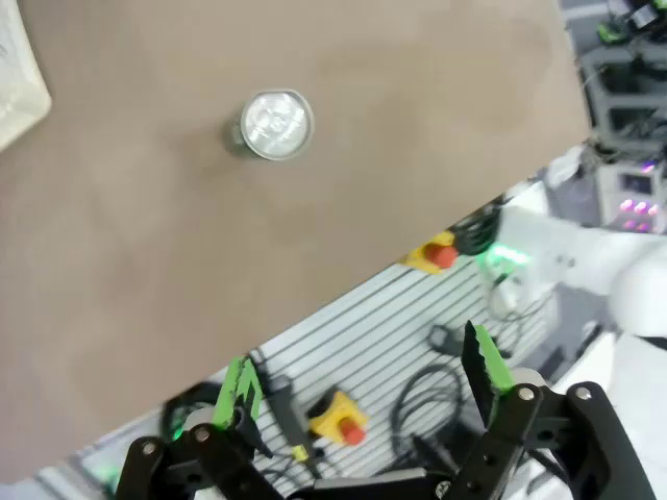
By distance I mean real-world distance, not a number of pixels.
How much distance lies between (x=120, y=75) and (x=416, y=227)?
15.38 inches

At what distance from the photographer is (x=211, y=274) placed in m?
0.390

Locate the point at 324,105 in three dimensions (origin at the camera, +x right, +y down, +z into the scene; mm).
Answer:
(-11, -167, 397)

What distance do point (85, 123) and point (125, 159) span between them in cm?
5.9

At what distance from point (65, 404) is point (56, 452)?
0.296ft

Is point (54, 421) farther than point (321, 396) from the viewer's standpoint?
No

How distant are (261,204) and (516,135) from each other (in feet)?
1.313

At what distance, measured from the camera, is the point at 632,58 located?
1423mm

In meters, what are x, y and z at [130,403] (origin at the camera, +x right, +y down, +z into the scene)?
(-0.243, 0.176, 0.382)

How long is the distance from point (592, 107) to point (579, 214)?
2.358ft

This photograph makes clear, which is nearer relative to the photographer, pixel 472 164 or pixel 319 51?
pixel 319 51

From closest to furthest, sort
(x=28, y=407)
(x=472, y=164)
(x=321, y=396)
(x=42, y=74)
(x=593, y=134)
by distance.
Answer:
(x=42, y=74) < (x=28, y=407) < (x=472, y=164) < (x=321, y=396) < (x=593, y=134)

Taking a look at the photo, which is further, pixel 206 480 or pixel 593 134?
pixel 593 134

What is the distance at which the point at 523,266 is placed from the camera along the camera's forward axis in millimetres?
648

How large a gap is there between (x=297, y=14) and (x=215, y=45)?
10.0 cm

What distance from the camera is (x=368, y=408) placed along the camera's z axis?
0.693 metres

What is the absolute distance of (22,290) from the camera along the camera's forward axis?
30.7 cm

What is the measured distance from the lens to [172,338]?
38.7cm

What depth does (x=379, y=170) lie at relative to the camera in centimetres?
44.0

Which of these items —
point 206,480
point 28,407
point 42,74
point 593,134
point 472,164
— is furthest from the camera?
point 593,134

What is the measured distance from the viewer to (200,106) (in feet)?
1.140

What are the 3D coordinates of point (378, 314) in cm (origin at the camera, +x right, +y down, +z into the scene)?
(7.8, 10.2, 65.3)

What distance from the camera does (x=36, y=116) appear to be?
265 mm
